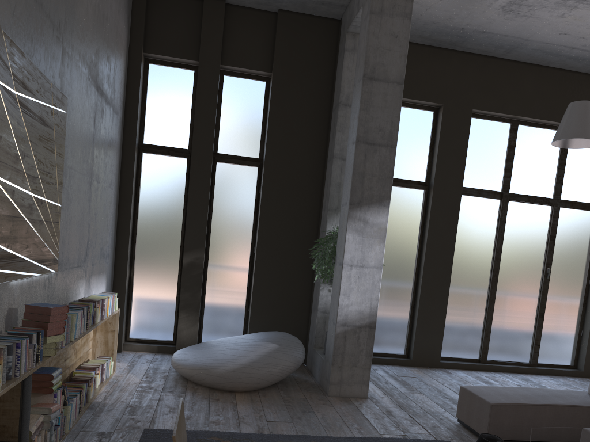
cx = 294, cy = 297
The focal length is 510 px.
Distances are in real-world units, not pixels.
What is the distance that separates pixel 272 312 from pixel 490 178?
4361 millimetres

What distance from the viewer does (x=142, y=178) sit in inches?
294

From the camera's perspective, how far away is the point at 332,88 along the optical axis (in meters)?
7.44

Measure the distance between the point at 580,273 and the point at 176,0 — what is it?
26.0ft

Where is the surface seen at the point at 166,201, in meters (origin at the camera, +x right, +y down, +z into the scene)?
(-1.92, -1.43, 7.55)

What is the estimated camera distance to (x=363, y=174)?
594 centimetres

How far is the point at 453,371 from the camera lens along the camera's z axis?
329 inches

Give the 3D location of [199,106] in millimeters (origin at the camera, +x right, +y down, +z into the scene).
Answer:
(-1354, -2705, 7173)

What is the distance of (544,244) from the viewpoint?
8800 millimetres

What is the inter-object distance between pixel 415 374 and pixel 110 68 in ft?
19.5

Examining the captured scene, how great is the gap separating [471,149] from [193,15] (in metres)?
4.80

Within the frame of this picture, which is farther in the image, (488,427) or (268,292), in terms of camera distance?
(268,292)

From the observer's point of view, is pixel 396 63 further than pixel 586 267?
No

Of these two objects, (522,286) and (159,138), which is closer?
(159,138)

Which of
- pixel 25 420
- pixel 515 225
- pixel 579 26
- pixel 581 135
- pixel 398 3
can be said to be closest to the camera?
pixel 25 420

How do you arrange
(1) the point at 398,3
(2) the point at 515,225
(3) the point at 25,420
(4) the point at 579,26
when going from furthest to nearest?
(2) the point at 515,225, (4) the point at 579,26, (1) the point at 398,3, (3) the point at 25,420

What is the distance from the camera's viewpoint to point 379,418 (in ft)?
18.1

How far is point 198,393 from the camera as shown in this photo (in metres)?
5.75

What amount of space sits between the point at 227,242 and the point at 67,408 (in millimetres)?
4044

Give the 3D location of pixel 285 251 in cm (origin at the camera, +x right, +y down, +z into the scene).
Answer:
(-14, -69, 758)

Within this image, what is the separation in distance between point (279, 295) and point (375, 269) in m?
2.00

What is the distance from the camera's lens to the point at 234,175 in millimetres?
7662

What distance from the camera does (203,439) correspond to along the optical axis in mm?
4378
